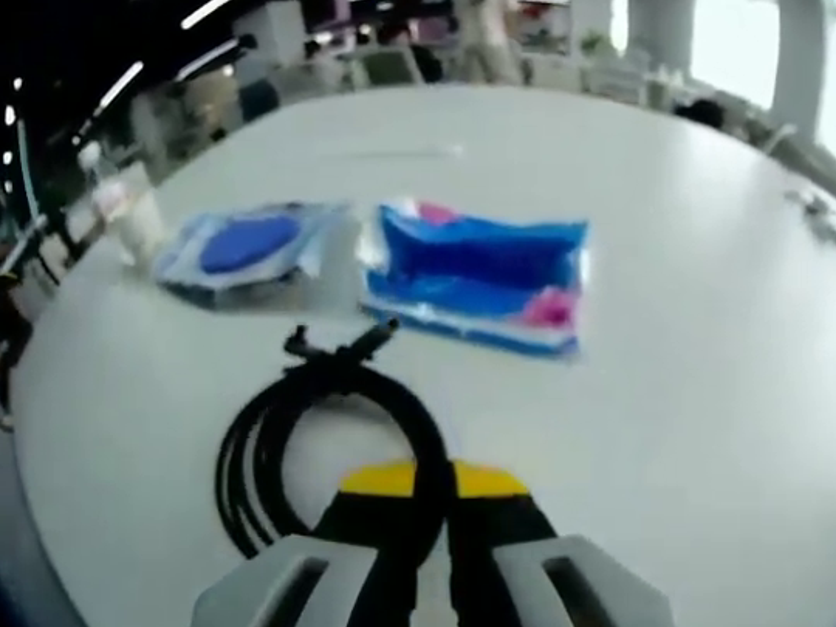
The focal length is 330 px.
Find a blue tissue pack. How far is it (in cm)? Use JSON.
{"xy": [482, 280], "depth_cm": 19.3}
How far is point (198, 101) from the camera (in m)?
3.006
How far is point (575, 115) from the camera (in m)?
0.492
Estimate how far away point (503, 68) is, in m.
1.936
